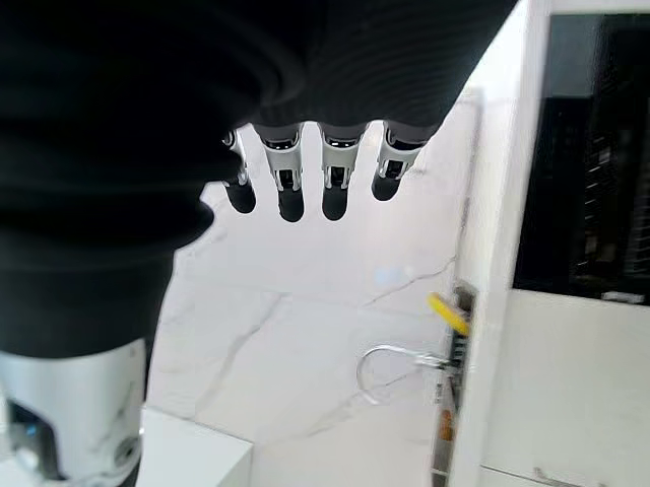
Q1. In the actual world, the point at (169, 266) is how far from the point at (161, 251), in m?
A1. 0.015 meters

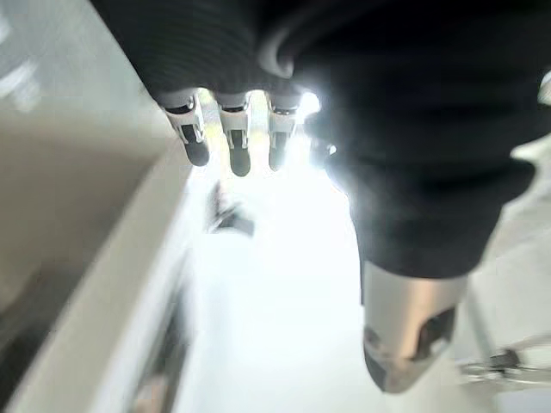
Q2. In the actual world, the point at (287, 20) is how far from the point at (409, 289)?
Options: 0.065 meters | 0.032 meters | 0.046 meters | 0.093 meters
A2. 0.093 meters

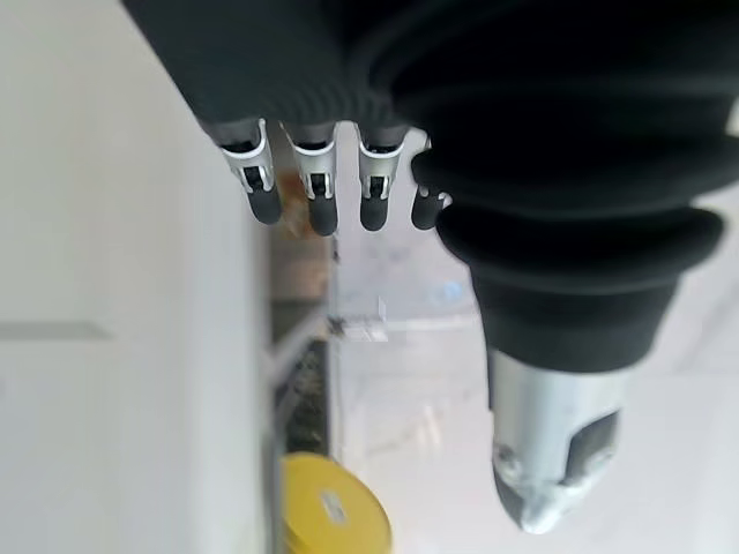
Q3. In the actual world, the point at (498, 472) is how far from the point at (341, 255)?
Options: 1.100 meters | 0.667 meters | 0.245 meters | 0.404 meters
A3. 0.667 meters

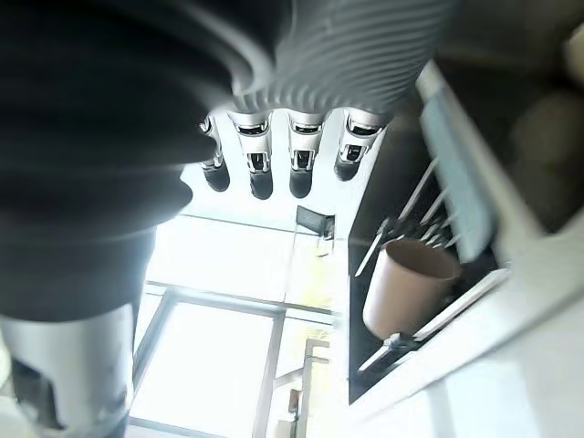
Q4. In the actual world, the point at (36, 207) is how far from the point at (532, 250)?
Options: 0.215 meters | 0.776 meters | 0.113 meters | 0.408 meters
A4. 0.215 meters

